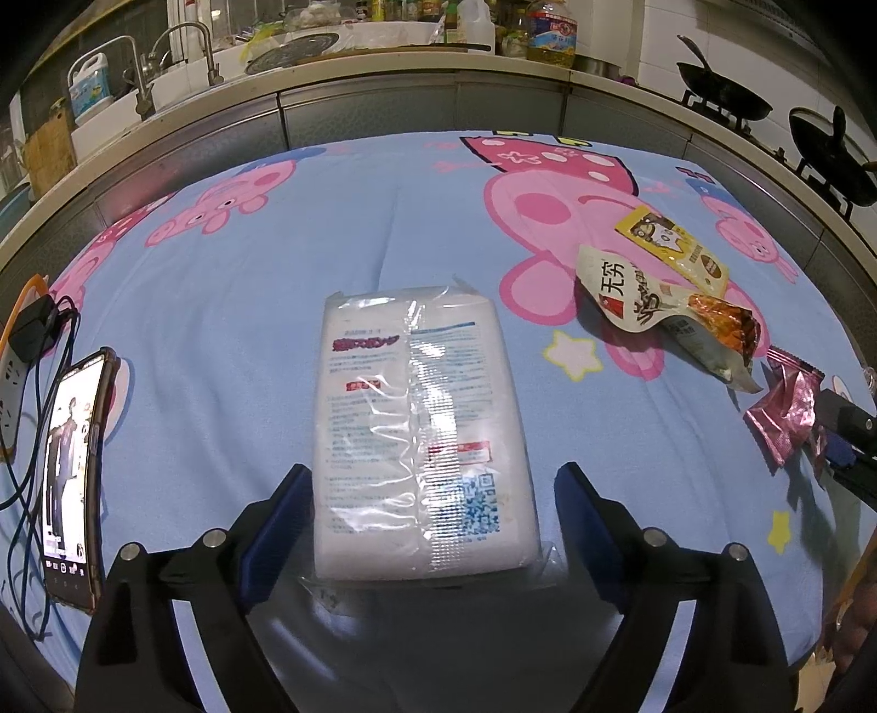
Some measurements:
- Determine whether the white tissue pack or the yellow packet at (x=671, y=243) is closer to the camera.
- The white tissue pack
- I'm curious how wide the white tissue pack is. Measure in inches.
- 2.4 inches
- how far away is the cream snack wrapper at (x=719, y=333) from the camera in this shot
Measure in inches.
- 5.1 inches
